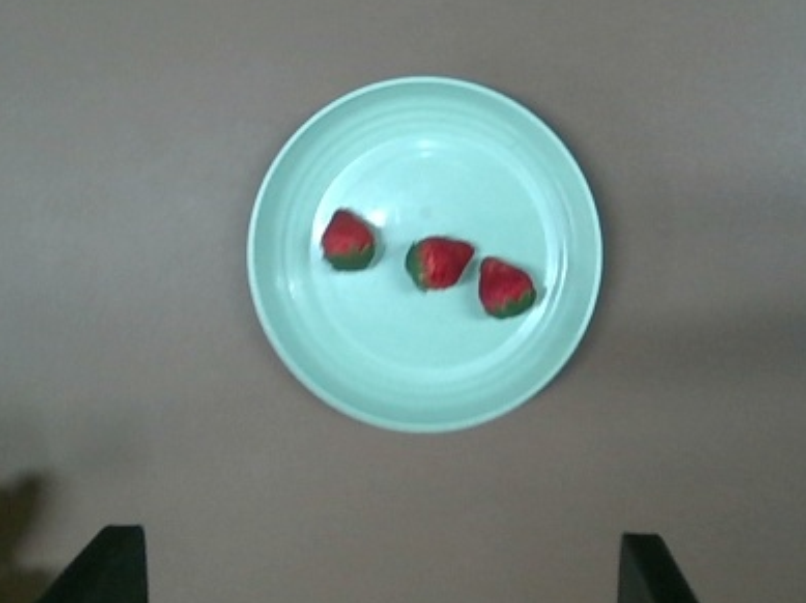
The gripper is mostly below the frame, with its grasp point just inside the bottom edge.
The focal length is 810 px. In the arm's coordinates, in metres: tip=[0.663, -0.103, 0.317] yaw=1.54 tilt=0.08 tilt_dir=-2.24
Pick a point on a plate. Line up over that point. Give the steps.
Plate: pixel (425, 369)
Going straight down, the gripper lands at: (454, 359)
Error right in the image ≈ -0.017 m
Error up in the image ≈ -0.007 m
Image right, in the arm's axes = (cos(yaw), sin(yaw)) = (cos(1.54), sin(1.54)) = (0.031, 1.000)
Image up, in the arm's axes = (-sin(yaw), cos(yaw)) = (-1.000, 0.031)
Move = error right × image right + error up × image up = -0.017 × (0.031, 1.000) + (-0.007) × (-1.000, 0.031) = (0.006, -0.017) m
New position = tip + move = (0.663, -0.103) + (0.006, -0.017) = (0.669, -0.120) m
Distance to move = √(0.006² + (-0.017)²) = 0.018 m
Lined up to begin with (within 0.02 m)? 0.018 < 0.02, so yes
